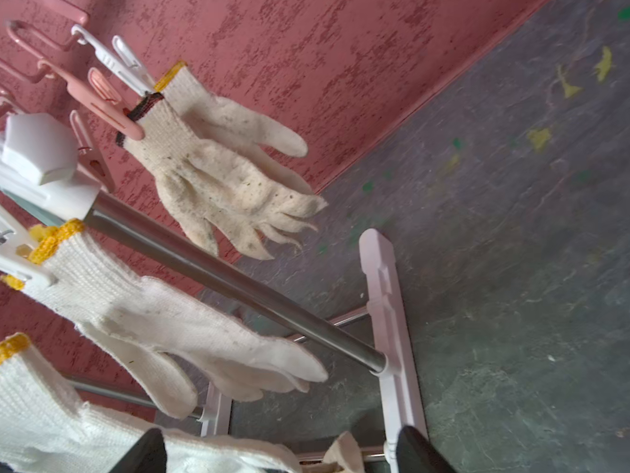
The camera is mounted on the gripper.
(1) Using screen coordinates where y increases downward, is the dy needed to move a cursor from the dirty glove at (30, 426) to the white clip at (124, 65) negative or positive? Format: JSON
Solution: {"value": "negative"}
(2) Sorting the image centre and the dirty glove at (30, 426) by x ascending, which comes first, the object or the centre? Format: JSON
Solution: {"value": "the object"}
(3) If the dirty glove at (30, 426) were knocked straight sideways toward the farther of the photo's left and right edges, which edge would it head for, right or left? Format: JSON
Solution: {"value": "right"}
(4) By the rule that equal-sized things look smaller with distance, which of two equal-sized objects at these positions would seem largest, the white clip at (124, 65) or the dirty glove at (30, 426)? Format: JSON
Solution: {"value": "the dirty glove"}
